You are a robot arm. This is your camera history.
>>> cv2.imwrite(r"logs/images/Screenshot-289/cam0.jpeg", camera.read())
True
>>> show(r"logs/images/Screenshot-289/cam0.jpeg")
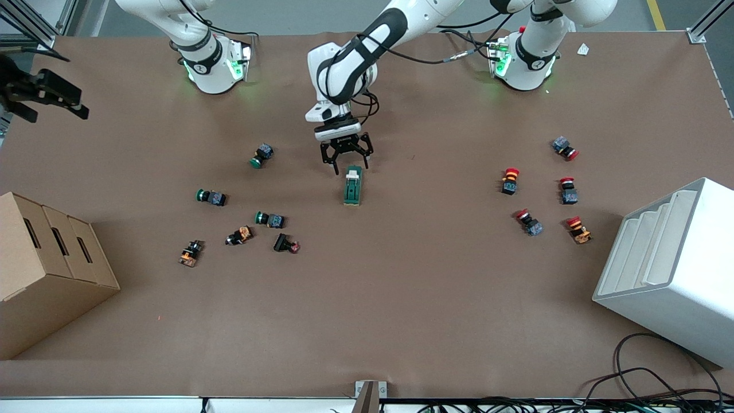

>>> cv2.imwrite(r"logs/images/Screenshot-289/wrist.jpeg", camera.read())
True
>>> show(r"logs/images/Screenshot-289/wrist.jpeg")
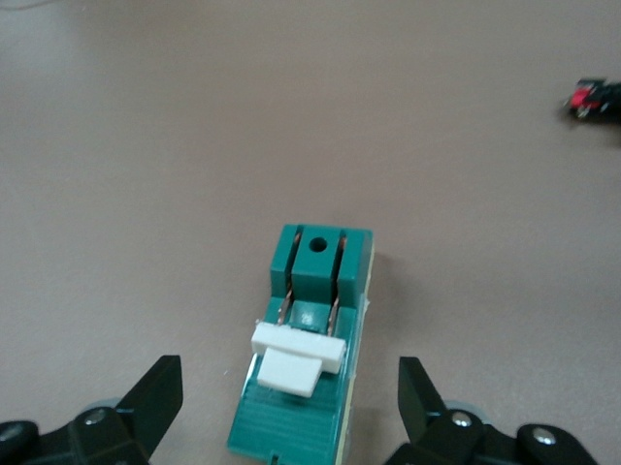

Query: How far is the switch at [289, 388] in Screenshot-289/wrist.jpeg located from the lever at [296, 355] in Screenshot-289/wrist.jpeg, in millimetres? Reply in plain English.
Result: Straight-line distance, the switch at [289, 388] in Screenshot-289/wrist.jpeg to the lever at [296, 355] in Screenshot-289/wrist.jpeg: 13 millimeters.
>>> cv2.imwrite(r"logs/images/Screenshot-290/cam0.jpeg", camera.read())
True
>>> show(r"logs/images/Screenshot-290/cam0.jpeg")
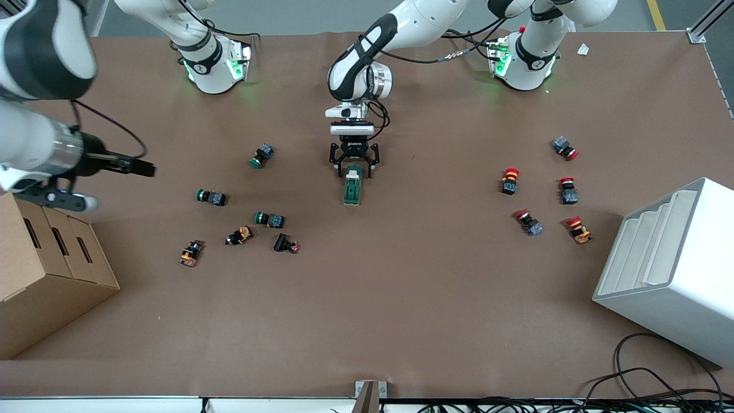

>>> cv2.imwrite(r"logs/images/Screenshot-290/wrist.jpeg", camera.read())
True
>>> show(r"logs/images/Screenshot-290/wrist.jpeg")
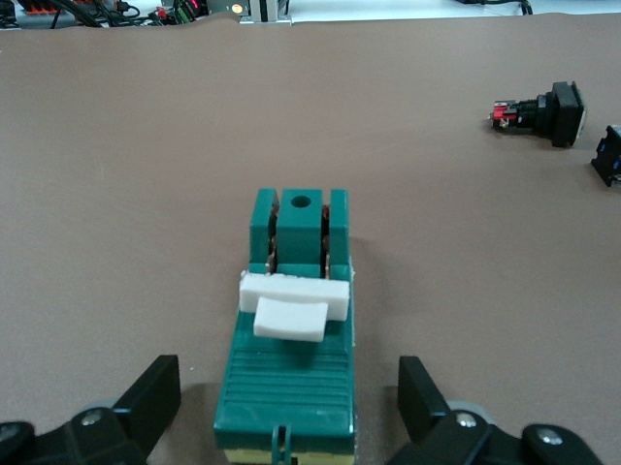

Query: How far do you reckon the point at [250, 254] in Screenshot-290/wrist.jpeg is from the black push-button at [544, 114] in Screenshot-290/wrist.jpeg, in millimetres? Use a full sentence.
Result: The distance from the point at [250, 254] in Screenshot-290/wrist.jpeg to the black push-button at [544, 114] in Screenshot-290/wrist.jpeg is 267 millimeters.
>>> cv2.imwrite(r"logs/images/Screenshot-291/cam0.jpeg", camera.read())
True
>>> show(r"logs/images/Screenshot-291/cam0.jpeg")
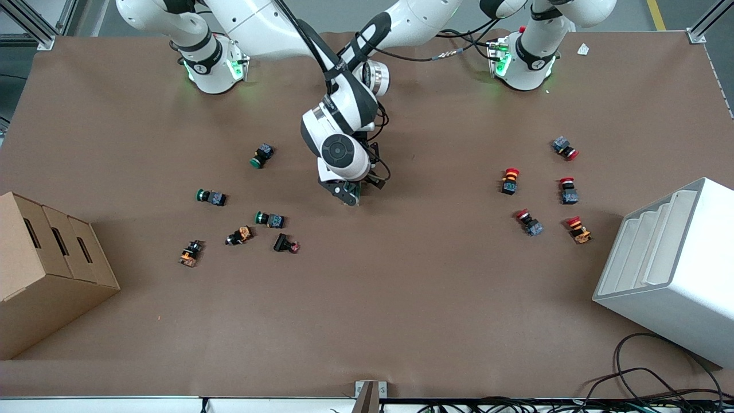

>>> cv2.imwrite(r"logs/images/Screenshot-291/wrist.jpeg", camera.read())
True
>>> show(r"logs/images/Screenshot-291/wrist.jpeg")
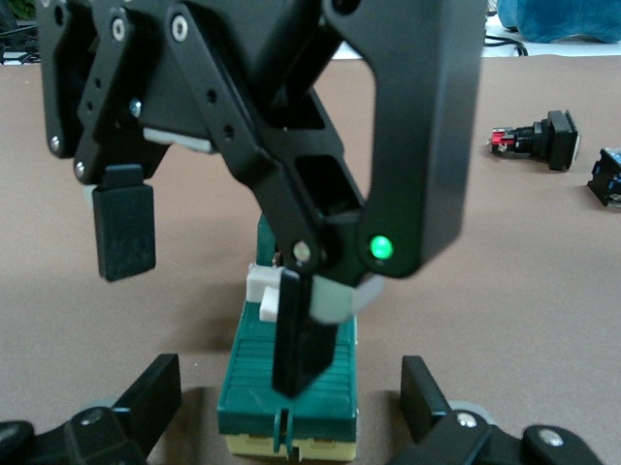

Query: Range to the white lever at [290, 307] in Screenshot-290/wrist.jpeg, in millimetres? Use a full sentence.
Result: Measured from the camera, the white lever at [290, 307] in Screenshot-290/wrist.jpeg is 127 millimeters away.
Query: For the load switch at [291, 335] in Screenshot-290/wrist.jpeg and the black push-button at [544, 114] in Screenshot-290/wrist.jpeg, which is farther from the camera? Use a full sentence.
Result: Comparing the black push-button at [544, 114] in Screenshot-290/wrist.jpeg and the load switch at [291, 335] in Screenshot-290/wrist.jpeg, the more distant object is the black push-button.
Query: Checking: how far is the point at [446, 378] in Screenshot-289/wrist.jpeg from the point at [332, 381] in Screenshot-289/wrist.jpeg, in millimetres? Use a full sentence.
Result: The straight-line distance between the point at [446, 378] in Screenshot-289/wrist.jpeg and the point at [332, 381] in Screenshot-289/wrist.jpeg is 63 millimeters.
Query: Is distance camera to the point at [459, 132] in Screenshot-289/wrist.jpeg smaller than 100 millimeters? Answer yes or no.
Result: No.
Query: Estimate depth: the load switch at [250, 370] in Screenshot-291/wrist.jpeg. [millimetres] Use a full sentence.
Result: The camera sees the load switch at [250, 370] in Screenshot-291/wrist.jpeg at a depth of 125 millimeters.
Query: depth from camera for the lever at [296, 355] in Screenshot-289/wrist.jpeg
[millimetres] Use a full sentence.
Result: As far as I can tell, the lever at [296, 355] in Screenshot-289/wrist.jpeg is 153 millimeters from the camera.
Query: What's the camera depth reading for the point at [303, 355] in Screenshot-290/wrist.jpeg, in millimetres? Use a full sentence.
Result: The distance from the camera to the point at [303, 355] in Screenshot-290/wrist.jpeg is 129 millimeters.
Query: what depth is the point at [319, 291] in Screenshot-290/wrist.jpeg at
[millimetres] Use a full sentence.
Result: The range from the camera to the point at [319, 291] in Screenshot-290/wrist.jpeg is 130 millimeters.
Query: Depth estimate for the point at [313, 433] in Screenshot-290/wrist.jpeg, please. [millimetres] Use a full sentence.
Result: The range from the camera to the point at [313, 433] in Screenshot-290/wrist.jpeg is 112 millimeters.
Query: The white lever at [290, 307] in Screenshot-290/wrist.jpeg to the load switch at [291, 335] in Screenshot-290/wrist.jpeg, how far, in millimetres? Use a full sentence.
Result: Measured point to point, the white lever at [290, 307] in Screenshot-290/wrist.jpeg and the load switch at [291, 335] in Screenshot-290/wrist.jpeg are 11 millimeters apart.
